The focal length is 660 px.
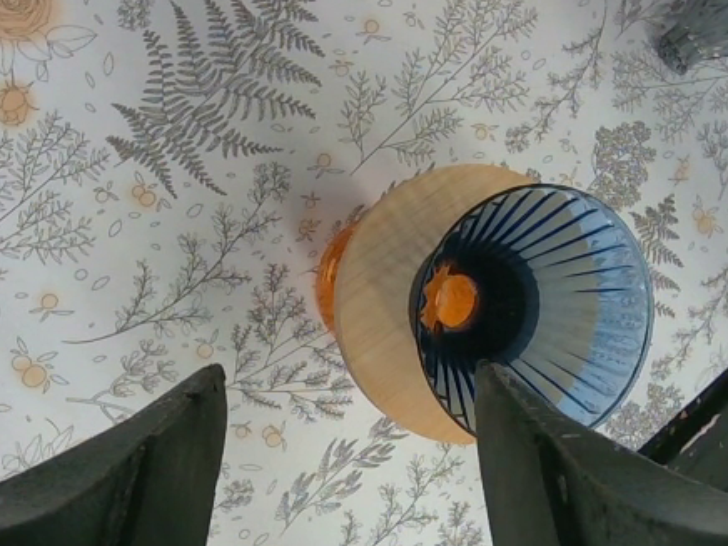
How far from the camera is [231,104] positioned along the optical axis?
385mm

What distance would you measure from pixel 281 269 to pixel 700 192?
31.7 centimetres

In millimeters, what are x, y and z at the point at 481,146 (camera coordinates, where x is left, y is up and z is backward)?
(-77, 83, -432)

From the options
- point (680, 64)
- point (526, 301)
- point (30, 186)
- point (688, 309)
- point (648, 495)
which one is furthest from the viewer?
point (688, 309)

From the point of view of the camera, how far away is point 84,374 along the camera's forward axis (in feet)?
1.200

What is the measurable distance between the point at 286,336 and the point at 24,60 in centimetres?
21.0

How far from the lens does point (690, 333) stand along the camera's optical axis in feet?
1.600

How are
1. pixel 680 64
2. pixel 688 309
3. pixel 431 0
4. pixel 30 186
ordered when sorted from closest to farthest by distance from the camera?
pixel 30 186 → pixel 431 0 → pixel 680 64 → pixel 688 309

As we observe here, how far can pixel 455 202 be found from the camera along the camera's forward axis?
274 millimetres

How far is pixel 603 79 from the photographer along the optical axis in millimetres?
458

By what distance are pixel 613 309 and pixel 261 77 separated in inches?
9.62

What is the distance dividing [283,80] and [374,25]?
6.9cm

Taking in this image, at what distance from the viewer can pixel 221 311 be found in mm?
387

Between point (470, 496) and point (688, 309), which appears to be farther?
point (688, 309)

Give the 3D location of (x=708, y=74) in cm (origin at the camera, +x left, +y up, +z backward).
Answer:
(-25.3, 14.6, -48.4)

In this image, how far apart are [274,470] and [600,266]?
24.1cm

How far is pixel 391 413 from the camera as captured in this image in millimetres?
269

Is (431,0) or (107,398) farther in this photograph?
(431,0)

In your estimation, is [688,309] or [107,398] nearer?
[107,398]

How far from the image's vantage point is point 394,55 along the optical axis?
413mm

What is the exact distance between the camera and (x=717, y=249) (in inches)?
19.37

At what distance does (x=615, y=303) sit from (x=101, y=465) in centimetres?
21.3

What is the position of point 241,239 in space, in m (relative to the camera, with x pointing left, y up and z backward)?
(0.073, 0.020, -0.389)
